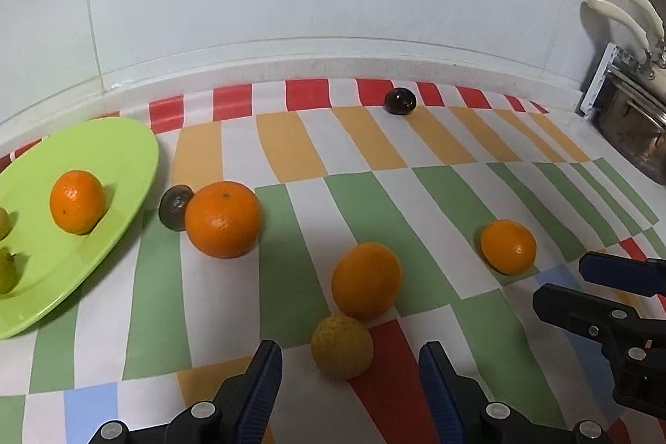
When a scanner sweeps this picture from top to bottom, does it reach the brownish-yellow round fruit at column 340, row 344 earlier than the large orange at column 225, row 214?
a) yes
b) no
b)

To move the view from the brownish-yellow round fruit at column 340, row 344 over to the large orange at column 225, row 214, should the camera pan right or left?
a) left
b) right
a)

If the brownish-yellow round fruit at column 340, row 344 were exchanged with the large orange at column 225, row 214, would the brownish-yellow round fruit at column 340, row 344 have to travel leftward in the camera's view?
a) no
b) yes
b)

